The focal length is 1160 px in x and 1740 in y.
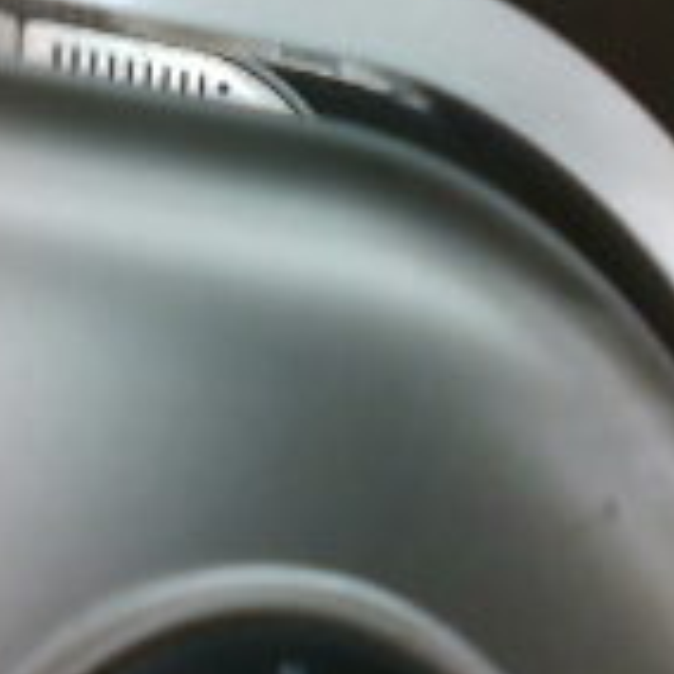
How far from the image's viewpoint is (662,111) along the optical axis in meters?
0.41

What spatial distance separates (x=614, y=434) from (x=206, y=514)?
30 mm

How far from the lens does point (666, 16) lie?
408 mm

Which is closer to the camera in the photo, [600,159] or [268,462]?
[268,462]

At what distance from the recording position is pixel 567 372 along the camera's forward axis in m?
0.09

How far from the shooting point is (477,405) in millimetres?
86

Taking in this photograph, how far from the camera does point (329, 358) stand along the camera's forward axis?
3.36 inches

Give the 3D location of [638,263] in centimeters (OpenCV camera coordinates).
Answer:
(2.7, -0.4, 10.7)

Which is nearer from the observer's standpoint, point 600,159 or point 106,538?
point 106,538

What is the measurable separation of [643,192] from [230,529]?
0.145ft

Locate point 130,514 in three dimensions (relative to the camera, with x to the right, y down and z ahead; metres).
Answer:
(-0.015, 0.009, 0.084)

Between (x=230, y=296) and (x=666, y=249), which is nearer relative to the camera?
(x=230, y=296)

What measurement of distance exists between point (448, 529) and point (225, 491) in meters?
0.02

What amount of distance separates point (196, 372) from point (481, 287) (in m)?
0.02

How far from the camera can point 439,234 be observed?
89mm

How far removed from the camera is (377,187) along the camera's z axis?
0.293 feet

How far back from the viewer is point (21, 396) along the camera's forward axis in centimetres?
8.3

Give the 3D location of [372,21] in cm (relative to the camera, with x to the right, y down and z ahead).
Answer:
(0.3, -1.9, 10.3)

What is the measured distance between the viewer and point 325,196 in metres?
0.09

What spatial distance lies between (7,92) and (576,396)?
1.78 inches
